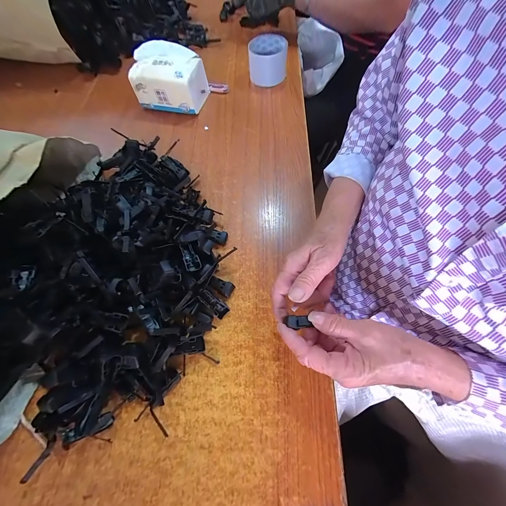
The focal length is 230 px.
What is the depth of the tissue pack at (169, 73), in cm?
49.6
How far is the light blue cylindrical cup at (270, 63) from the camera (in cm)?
52.8
